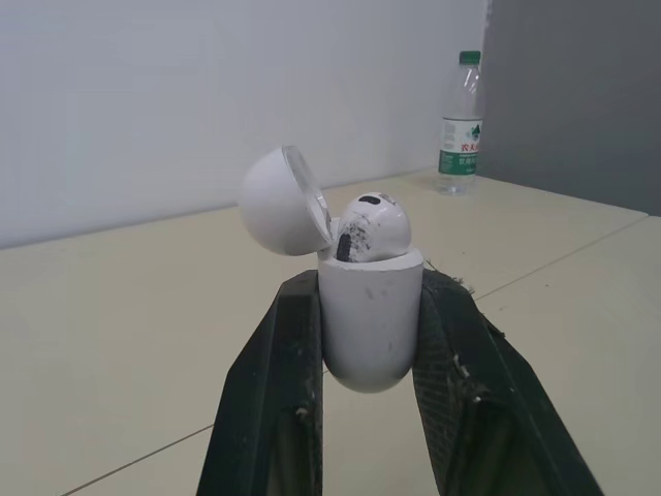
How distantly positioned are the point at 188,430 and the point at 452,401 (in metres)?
0.237

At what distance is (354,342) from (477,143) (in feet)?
2.272

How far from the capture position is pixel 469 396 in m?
0.060

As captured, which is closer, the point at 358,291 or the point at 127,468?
the point at 358,291

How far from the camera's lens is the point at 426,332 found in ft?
0.254

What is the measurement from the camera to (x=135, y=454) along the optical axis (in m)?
0.238

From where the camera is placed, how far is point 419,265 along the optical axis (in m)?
0.076

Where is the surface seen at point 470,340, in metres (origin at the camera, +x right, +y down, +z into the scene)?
(0.023, 0.015, 0.067)

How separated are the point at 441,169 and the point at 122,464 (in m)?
0.648

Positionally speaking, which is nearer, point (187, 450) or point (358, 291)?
point (358, 291)

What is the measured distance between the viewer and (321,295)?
80 mm

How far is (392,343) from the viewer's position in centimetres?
7.7

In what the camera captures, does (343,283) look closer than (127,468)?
Yes

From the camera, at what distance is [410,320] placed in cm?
7.8

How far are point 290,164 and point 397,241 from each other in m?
0.024

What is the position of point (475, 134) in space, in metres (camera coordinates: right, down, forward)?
(0.243, -0.192, 0.682)

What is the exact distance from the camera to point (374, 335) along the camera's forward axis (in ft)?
0.249

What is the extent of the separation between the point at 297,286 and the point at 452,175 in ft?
2.248

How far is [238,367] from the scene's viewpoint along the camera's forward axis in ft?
0.218

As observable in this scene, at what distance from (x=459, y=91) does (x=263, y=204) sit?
69.2 centimetres

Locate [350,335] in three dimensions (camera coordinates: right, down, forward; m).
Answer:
(0.004, 0.016, 0.077)
